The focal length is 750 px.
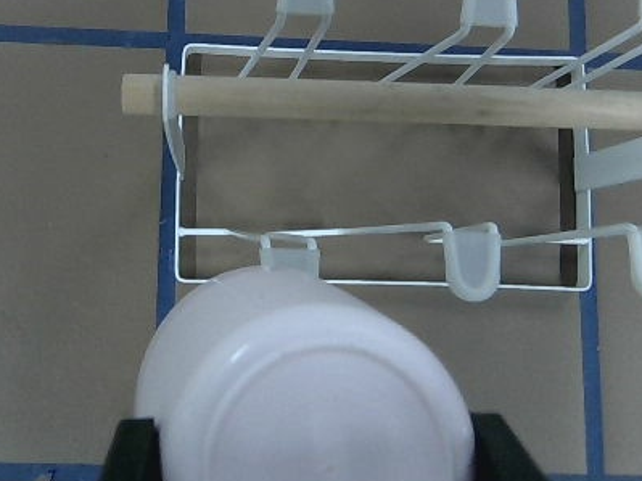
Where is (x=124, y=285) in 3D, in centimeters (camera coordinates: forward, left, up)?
(40.4, 10.7, -2.5)

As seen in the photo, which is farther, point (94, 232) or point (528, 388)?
point (528, 388)

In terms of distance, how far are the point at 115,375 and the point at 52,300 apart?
0.175ft

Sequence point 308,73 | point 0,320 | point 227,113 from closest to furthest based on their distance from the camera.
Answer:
point 227,113, point 0,320, point 308,73

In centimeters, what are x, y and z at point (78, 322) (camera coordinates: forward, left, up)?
(40.0, 13.1, -4.5)

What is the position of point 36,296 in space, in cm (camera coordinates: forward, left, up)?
(39.8, 15.4, -3.1)

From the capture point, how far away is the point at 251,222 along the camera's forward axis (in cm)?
41.5

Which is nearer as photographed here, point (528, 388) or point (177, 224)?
point (177, 224)

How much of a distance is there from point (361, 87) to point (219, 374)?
0.134 metres

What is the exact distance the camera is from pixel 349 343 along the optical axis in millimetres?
146

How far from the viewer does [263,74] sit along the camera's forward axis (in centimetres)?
41.8

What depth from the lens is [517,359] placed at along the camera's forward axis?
1.418 feet

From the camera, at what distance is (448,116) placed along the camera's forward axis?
25.2 cm

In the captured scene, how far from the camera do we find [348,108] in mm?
247

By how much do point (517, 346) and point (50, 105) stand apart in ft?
0.960

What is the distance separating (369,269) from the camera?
42.2 centimetres

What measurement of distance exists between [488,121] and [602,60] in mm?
228

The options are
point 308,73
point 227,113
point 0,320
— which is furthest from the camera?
point 308,73

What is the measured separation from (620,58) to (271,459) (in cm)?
37.4

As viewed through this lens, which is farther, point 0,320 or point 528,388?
point 528,388

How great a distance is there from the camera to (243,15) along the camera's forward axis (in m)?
0.419

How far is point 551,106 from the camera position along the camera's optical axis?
10.04 inches
